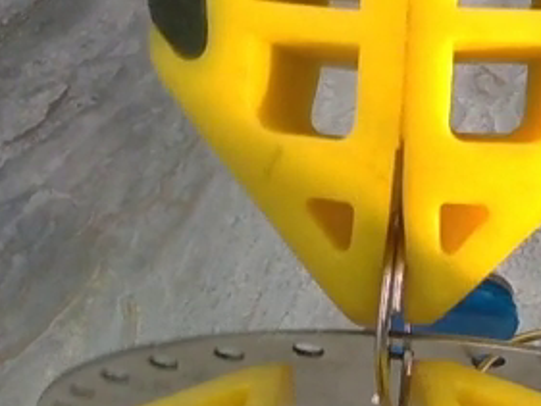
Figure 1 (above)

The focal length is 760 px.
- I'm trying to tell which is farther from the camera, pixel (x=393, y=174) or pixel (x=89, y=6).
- Pixel (x=89, y=6).
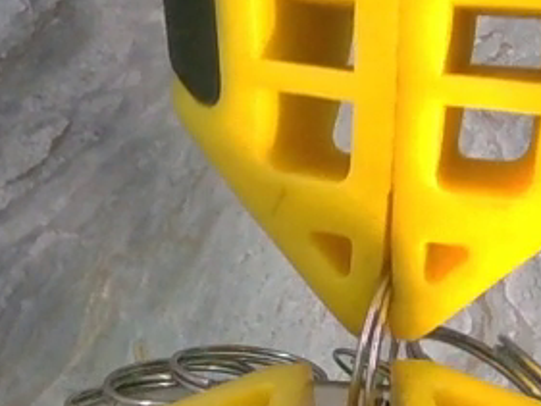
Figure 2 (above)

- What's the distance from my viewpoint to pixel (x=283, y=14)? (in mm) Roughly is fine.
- 82 millimetres.
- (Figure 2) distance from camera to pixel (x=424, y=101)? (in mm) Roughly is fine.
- 76 millimetres.
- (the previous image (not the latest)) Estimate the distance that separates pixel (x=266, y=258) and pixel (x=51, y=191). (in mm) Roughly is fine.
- 98 millimetres.
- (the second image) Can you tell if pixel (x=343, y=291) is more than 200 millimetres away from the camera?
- No.
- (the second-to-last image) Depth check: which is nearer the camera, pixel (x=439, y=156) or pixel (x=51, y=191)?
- Pixel (x=439, y=156).
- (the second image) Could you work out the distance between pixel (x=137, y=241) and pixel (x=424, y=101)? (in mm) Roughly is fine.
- 242 millimetres.
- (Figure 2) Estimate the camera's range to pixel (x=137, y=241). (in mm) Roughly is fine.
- 307 millimetres.
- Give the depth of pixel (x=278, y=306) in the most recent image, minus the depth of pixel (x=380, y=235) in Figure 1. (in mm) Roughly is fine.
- 201 millimetres.
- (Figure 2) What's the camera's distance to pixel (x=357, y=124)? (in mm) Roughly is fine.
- 79 millimetres.
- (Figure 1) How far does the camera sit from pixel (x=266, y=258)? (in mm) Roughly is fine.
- 282 millimetres.
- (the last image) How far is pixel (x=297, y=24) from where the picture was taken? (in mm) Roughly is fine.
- 84 millimetres.
